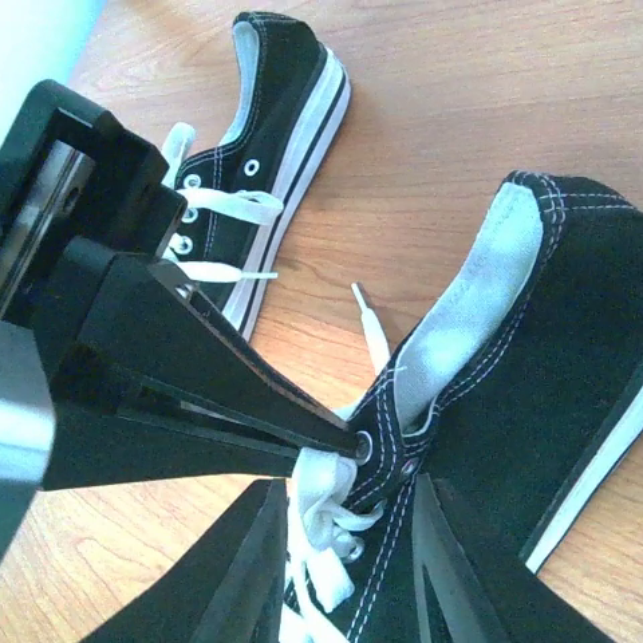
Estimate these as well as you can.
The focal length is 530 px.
the shoe at [243, 186] ahead of fingertips along the gripper's axis	207 mm.
jaw alignment to the shoe at [243, 186]	58 mm left, 16 mm up.
